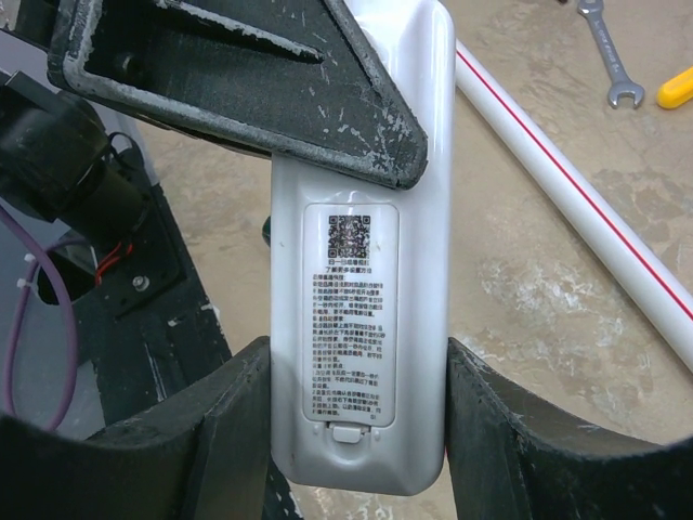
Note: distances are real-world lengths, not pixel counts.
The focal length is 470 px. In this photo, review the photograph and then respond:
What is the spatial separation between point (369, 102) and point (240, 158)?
1.192 ft

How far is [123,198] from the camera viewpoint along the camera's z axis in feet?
1.37

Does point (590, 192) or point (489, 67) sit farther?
point (489, 67)

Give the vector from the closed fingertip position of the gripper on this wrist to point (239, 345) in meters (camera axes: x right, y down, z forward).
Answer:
(-0.083, 0.035, 0.202)

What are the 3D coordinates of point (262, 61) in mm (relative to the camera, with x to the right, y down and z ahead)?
(-20, -47, 112)

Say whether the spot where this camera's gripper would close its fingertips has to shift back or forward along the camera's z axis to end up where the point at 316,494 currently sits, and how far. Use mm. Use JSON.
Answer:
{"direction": "forward", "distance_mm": 133}

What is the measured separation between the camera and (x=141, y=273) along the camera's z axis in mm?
409

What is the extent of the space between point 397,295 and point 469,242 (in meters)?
0.23

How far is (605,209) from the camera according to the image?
283 millimetres

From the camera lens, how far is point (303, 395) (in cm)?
12.1

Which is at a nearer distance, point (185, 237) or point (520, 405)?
point (520, 405)

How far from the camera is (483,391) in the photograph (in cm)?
9.5

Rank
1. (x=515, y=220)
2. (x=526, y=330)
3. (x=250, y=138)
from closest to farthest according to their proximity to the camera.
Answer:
1. (x=250, y=138)
2. (x=526, y=330)
3. (x=515, y=220)

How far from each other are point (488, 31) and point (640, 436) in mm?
359

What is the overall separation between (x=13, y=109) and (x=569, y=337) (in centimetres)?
39.7

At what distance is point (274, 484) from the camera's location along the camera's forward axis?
0.964 feet

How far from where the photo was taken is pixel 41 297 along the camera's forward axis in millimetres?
444

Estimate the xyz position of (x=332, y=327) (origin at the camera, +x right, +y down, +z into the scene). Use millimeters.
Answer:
(-3, 17, 119)

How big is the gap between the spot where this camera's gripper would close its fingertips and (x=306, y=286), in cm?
3.8

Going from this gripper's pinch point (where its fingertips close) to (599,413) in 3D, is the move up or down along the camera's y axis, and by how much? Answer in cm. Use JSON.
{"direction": "down", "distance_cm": 5.7}

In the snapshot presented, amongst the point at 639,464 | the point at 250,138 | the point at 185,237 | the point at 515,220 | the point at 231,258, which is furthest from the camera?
the point at 185,237

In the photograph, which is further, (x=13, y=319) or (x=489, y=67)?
(x=13, y=319)

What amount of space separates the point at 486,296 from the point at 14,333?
0.41m

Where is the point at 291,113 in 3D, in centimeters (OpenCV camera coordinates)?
(-1.3, -3.5, 11.2)

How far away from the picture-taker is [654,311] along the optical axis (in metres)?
0.25

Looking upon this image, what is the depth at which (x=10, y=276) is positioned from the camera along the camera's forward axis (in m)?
0.47

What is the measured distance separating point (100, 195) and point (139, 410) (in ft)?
0.58
